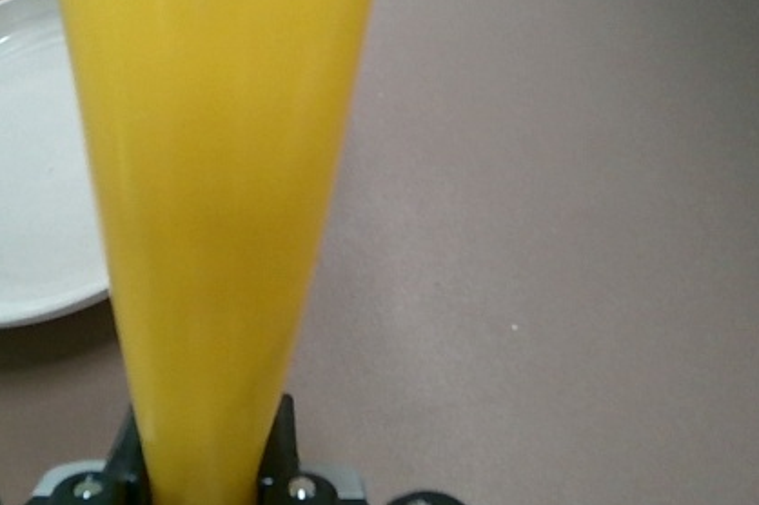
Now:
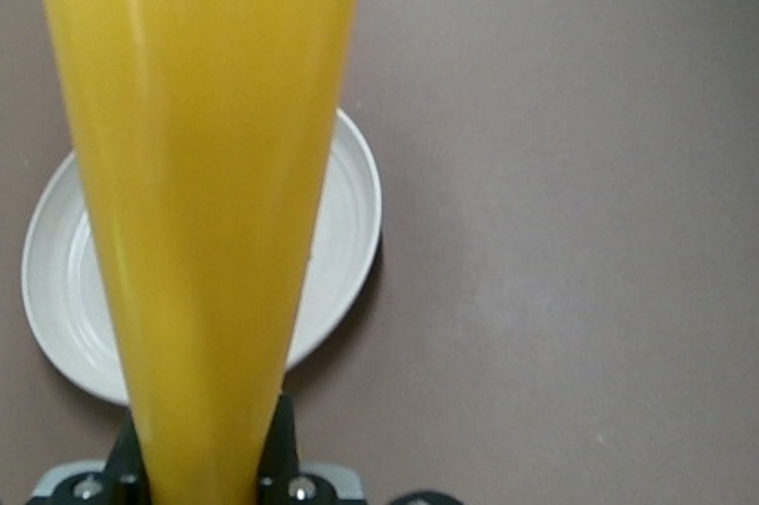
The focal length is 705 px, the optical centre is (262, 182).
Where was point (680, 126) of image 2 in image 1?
[576, 16]
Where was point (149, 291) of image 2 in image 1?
moved
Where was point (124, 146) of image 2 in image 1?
moved
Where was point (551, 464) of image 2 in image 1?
[459, 361]
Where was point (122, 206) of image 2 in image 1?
moved
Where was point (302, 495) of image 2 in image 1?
on the gripper
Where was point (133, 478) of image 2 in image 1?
on the gripper
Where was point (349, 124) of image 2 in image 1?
hidden
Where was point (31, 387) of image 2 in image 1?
out of view
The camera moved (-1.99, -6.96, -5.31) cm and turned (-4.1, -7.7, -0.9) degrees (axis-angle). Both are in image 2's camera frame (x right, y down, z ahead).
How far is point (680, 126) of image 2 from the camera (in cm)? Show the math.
Same point in image 1: (576, 16)
Lens distortion: small
With the camera's turn undone = (576, 16) rotated by (4.1, 7.7, 0.9) degrees = (709, -47)
Shift in y = -47 - 126 = -173 px
Pixels from centre = -47 - 182 = -229 px
Depth = (focal length * move down - pixels from centre * move ahead) / shift = (705 * (-6.96) - (-229) * (-5.31)) / (-173) = (-4906.8 - 1215.99) / (-173) = -6122.79 / (-173) = 35.4 cm
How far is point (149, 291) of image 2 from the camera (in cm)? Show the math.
Same point in image 1: it moved, so can't triangulate
Depth by eye: about 9.7 cm
